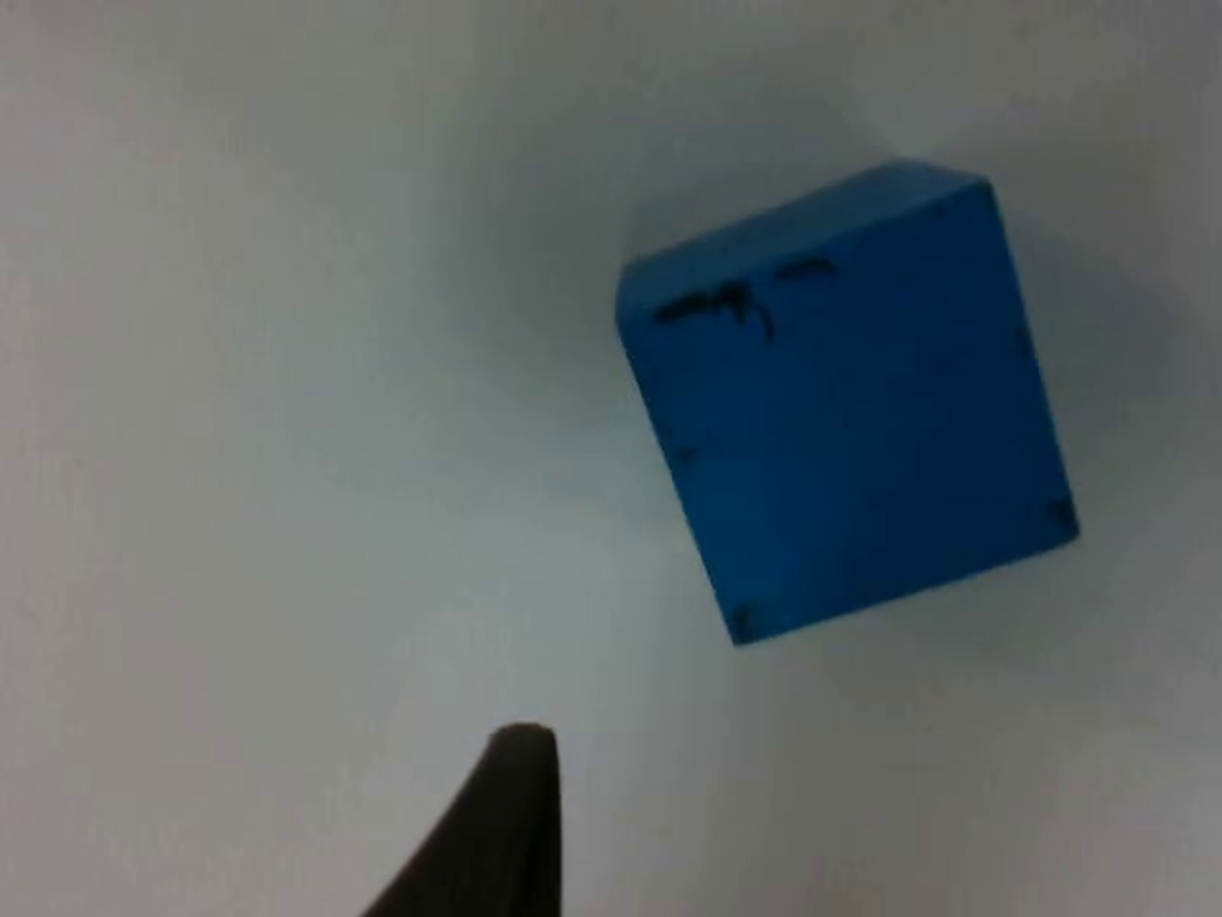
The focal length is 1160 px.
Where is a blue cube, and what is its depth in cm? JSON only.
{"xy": [852, 404], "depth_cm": 15.1}
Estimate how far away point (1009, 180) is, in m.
0.189
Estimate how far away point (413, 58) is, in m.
0.186
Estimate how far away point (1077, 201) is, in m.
0.190
